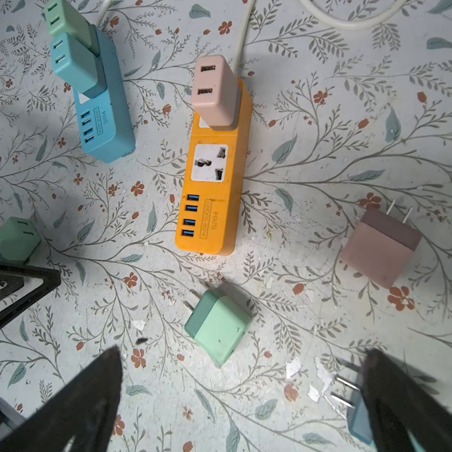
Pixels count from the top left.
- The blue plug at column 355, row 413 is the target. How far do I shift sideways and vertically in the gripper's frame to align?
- Right by 81 millimetres, down by 112 millimetres
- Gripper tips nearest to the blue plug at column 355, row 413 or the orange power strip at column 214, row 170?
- The blue plug
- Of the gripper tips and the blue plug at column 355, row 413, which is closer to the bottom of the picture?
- The blue plug at column 355, row 413
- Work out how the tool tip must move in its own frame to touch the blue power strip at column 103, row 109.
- Left by 154 millimetres, up by 55 millimetres, forward by 252 millimetres
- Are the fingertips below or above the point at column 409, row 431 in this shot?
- Above
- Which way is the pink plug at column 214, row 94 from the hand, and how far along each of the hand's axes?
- Left by 19 millimetres, up by 75 millimetres, forward by 156 millimetres
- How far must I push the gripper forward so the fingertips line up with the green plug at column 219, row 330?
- 92 millimetres
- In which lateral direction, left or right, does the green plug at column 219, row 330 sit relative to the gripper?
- Left
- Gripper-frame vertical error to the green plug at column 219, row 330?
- Down by 92 millimetres
